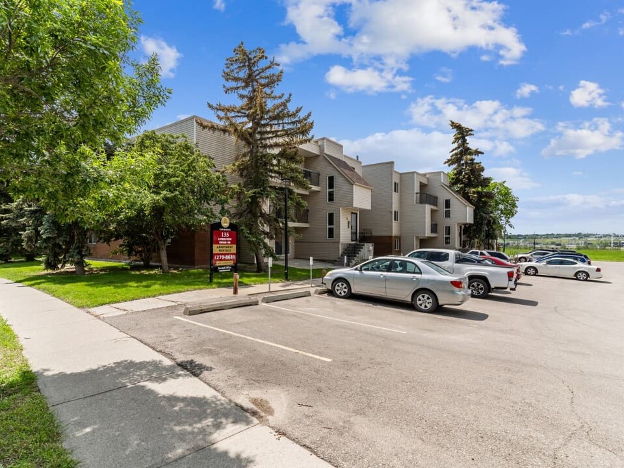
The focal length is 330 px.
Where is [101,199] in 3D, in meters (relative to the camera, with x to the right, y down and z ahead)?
(-3.96, -0.65, 5.99)

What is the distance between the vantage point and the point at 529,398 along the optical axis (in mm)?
4686

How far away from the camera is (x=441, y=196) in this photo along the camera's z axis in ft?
123

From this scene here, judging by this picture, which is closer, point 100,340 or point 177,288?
point 100,340

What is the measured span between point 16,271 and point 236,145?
15.9 metres

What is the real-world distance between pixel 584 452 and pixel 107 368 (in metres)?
6.45

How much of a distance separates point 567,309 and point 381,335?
8437 millimetres

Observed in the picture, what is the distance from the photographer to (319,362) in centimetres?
582

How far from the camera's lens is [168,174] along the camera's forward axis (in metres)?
15.8

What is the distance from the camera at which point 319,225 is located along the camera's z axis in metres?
28.2

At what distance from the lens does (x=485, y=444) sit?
3.56 m

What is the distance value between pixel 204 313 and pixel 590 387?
848 centimetres

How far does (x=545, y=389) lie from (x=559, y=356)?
6.76 feet

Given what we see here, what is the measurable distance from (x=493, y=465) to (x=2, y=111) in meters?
6.54

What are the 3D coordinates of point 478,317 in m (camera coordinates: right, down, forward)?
(4.92, 2.48, 9.95)

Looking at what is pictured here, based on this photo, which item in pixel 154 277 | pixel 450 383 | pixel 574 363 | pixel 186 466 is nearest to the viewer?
pixel 186 466

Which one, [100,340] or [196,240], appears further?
[196,240]

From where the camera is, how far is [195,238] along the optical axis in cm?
2118

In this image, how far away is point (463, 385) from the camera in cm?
505

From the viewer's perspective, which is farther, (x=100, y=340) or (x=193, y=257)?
(x=193, y=257)

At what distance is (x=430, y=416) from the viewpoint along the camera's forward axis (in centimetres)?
411

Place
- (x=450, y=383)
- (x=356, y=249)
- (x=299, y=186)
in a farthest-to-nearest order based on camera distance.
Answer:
1. (x=356, y=249)
2. (x=299, y=186)
3. (x=450, y=383)

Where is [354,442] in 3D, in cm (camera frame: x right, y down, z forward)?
(45, 223, 352)
